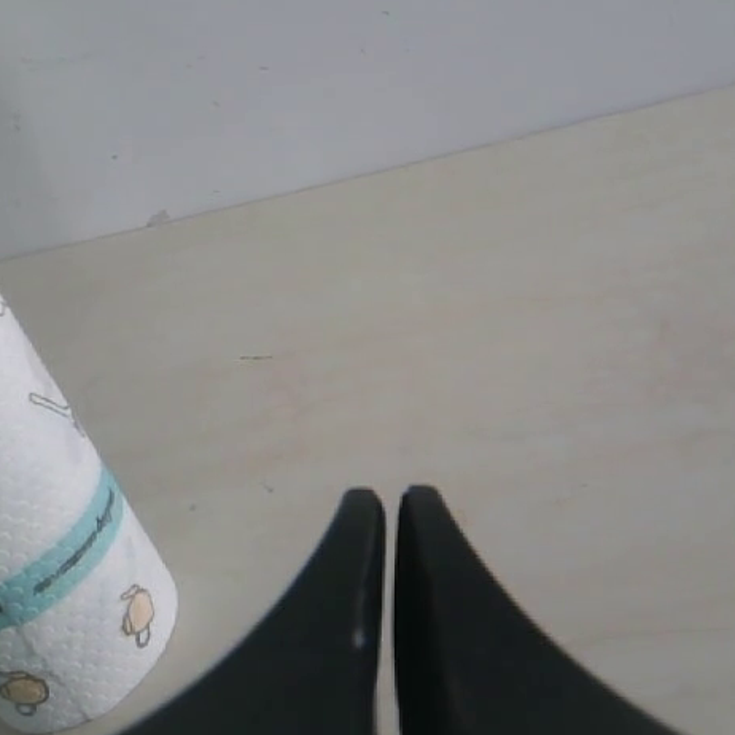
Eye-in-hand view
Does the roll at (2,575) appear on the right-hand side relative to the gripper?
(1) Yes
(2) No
2
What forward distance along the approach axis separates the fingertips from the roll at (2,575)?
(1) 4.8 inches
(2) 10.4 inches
1
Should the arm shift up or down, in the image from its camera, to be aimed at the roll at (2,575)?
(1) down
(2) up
1
